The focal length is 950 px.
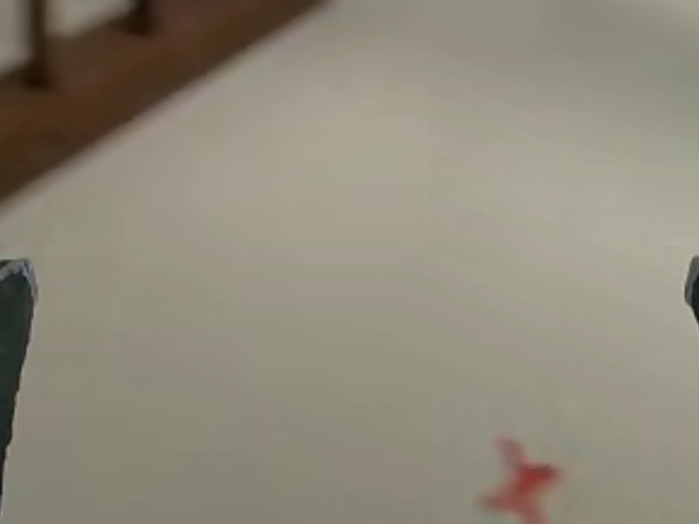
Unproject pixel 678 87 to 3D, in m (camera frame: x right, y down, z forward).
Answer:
(0.109, -0.058, 0.320)

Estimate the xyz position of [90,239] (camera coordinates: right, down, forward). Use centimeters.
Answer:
(-6.3, -0.6, 22.6)

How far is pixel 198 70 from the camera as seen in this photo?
273 millimetres

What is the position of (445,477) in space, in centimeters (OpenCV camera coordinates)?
(1.9, 4.3, 19.5)

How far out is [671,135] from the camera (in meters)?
0.299

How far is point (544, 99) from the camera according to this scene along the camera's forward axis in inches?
11.89

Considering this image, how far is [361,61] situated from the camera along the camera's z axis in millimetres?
302

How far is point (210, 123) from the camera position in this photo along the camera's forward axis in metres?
0.265

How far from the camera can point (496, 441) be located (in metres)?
0.204

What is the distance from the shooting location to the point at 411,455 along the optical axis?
197 millimetres

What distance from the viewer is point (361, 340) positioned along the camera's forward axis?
0.217 metres

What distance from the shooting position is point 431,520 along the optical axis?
187 mm
